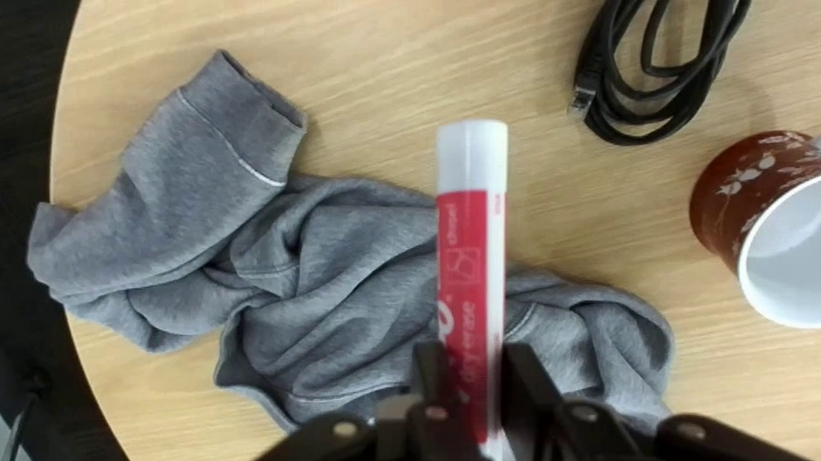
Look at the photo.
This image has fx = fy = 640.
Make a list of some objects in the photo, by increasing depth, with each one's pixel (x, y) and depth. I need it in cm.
black usb cable: [605, 101], 40.3 cm
gray sweatshirt: [320, 292], 41.6 cm

